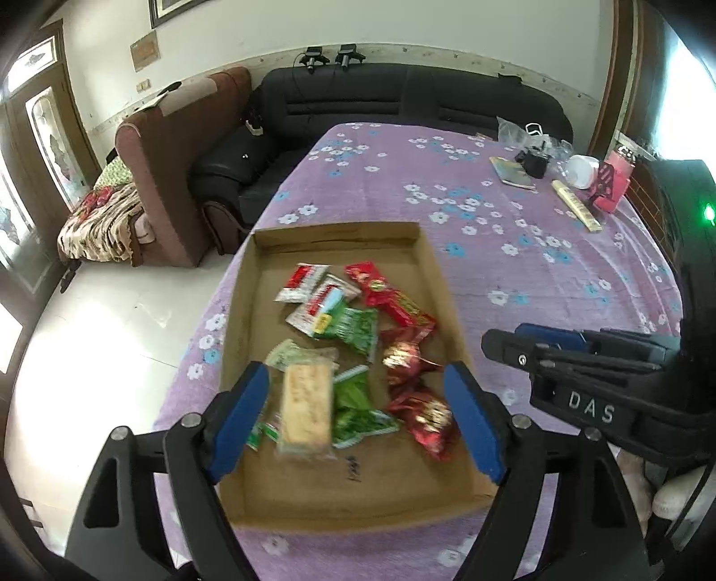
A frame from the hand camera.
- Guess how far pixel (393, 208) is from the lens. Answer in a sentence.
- Pixel (393, 208) sits about 38.6 cm away.
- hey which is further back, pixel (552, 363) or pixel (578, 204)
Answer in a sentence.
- Pixel (578, 204), it's more distant.
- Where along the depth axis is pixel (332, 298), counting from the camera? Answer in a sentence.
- Pixel (332, 298) sits about 25.2 cm away.
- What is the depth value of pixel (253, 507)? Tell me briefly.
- About 16.2 cm from the camera.
